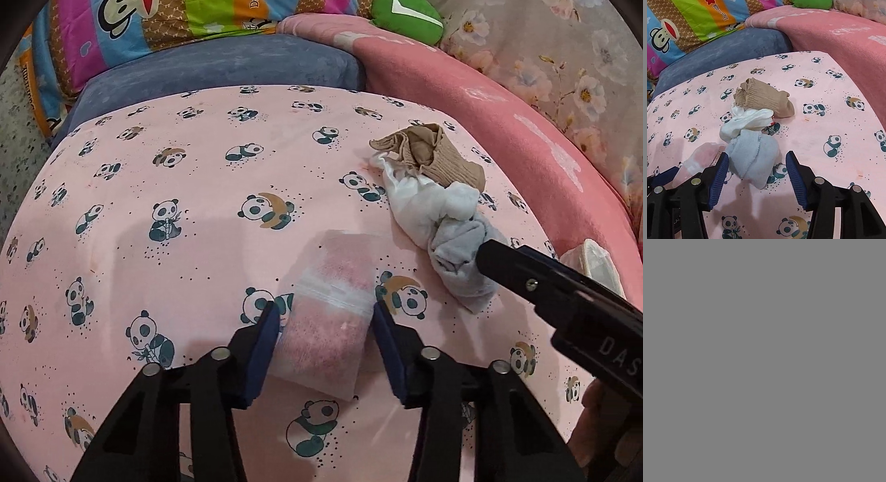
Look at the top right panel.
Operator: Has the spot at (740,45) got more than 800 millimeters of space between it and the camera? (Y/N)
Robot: N.
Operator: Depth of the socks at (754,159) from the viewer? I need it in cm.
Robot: Around 12.7 centimeters.
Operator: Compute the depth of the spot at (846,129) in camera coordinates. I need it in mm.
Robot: I'd estimate 162 millimeters.
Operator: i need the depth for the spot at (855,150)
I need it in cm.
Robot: The camera is 14.0 centimeters from the spot at (855,150).
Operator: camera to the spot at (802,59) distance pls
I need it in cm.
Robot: 30.0 centimeters, roughly.
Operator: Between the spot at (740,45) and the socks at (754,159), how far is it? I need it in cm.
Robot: approx 55.6 centimeters
